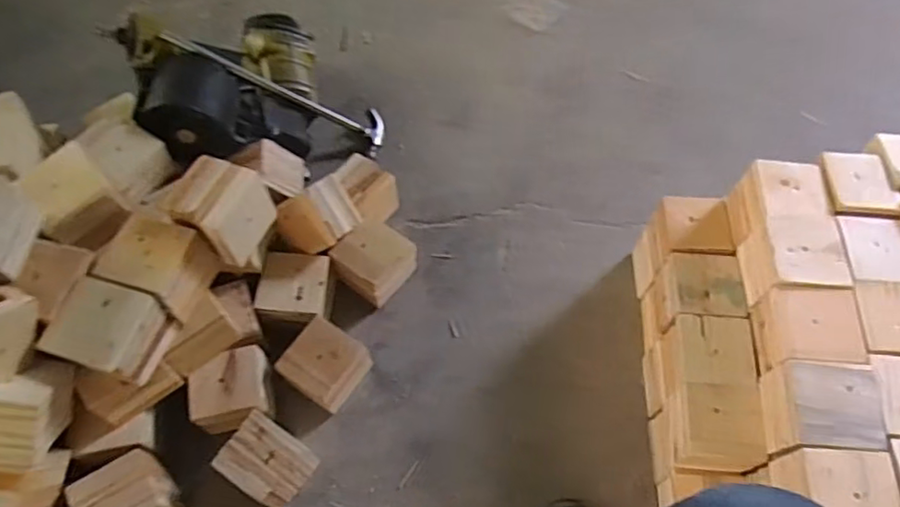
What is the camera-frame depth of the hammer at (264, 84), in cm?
105.6
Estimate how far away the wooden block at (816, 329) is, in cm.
75.1
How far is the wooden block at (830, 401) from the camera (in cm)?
70.5
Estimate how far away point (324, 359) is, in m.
0.859
